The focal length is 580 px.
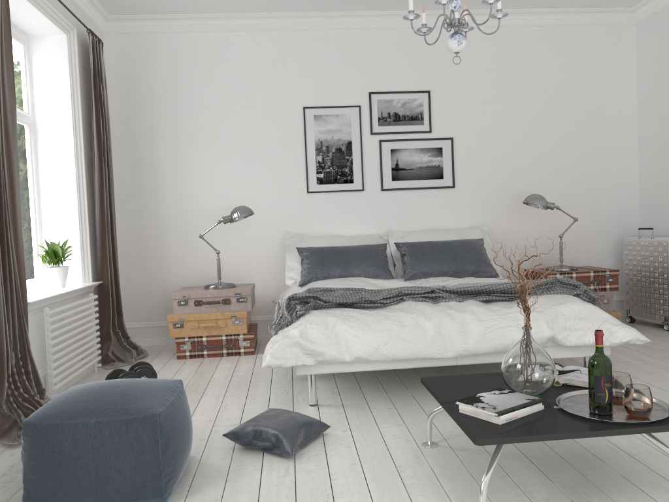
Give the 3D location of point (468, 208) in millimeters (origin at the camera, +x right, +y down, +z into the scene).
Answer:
(1308, -417, 5644)

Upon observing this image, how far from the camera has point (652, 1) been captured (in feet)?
17.6

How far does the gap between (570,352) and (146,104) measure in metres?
4.18

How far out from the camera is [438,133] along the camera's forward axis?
5.59 metres

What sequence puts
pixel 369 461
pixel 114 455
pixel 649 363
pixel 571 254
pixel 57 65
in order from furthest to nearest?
1. pixel 571 254
2. pixel 57 65
3. pixel 649 363
4. pixel 369 461
5. pixel 114 455

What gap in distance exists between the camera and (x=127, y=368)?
4.52 m

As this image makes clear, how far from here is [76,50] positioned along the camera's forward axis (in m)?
4.57

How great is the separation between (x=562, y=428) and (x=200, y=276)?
4.05 metres

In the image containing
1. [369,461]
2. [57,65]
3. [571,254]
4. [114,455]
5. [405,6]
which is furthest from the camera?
[571,254]

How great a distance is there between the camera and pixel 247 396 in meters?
3.63

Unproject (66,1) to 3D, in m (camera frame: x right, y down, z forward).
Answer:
(-2.04, -1.90, 4.43)

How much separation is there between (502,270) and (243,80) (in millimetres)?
3086

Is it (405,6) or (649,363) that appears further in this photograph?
(405,6)

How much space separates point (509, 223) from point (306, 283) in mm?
2187

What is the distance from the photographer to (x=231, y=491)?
231 centimetres

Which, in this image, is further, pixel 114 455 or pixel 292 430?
pixel 292 430

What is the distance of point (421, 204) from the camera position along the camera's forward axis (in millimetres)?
5603

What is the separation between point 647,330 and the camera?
201 inches

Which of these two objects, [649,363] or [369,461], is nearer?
[369,461]

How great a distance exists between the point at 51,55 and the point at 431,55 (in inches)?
131

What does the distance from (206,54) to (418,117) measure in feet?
6.81

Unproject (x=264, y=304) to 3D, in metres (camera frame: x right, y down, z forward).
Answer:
(-0.66, 0.51, 5.52)

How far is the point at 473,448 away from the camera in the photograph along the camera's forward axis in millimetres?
2642
